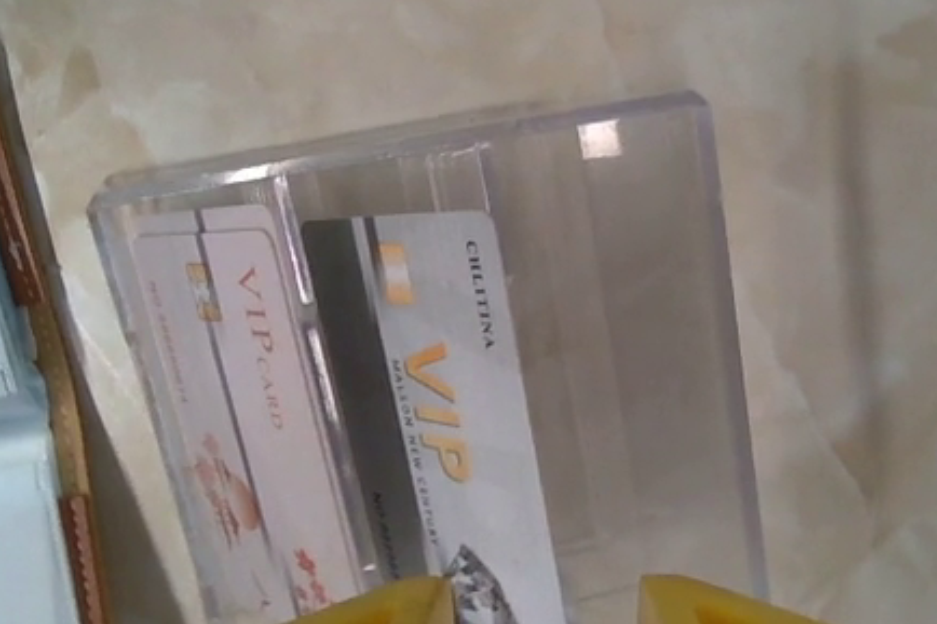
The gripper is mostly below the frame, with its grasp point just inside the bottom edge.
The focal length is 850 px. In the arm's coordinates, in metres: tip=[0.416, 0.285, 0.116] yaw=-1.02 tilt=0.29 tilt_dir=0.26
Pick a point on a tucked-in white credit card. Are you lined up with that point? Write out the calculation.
Tucked-in white credit card: pixel (424, 350)
Where the gripper would land: (520, 456)
Error right in the picture ≈ -0.016 m
Error up in the picture ≈ 0.016 m
Picture right, in the arm's axes = (cos(yaw), sin(yaw)) = (cos(-1.02), sin(-1.02)) = (0.523, -0.852)
Picture up, in the arm's axes = (-sin(yaw), cos(yaw)) = (0.852, 0.523)
Move = error right × picture right + error up × picture up = -0.016 × (0.523, -0.852) + 0.016 × (0.852, 0.523) = (0.005, 0.022) m
Goal = tip + move = (0.416, 0.285) + (0.005, 0.022) = (0.421, 0.307) m
Length of the move = √(0.005² + 0.022²) = 0.023 m
Lined up (within 0.02 m)? 0.023 ≥ 0.02, so no
